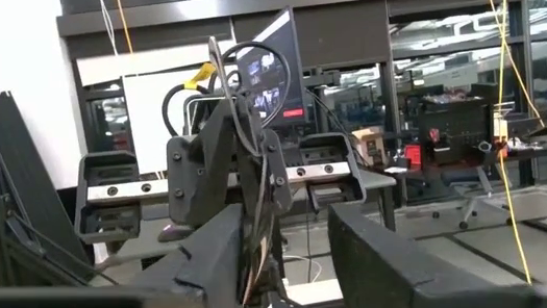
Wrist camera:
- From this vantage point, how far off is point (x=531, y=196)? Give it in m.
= 3.63
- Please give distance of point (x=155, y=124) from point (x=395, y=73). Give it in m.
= 2.45
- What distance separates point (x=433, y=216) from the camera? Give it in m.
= 3.37
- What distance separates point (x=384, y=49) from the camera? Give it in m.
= 3.49
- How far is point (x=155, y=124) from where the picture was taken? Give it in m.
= 3.02
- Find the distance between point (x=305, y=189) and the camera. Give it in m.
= 0.24
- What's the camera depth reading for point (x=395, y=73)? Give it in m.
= 3.56
